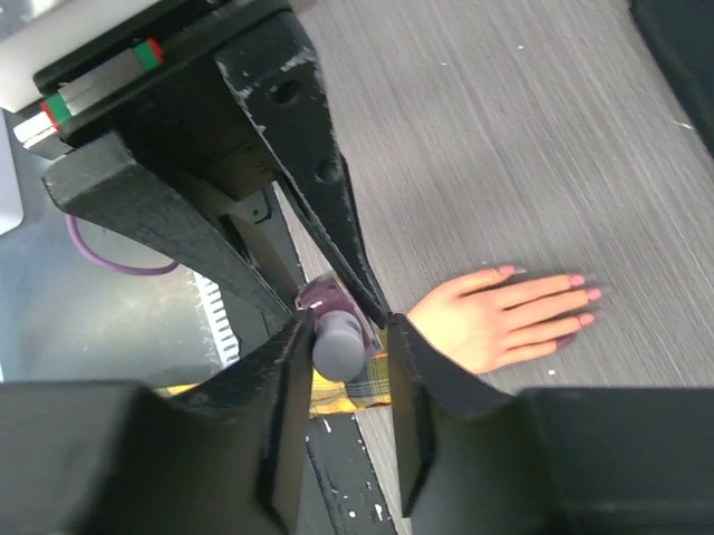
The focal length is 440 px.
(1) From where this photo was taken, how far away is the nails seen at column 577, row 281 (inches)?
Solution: About 14.4 inches.
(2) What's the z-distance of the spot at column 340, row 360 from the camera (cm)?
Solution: 12.6 centimetres or so.
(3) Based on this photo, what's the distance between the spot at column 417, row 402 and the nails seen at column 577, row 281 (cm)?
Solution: The distance is about 34.3 centimetres.
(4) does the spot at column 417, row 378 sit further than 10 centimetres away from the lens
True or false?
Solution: False.
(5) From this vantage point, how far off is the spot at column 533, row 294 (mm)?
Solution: Somewhere near 372 millimetres.
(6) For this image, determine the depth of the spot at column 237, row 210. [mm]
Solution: That's 175 millimetres.
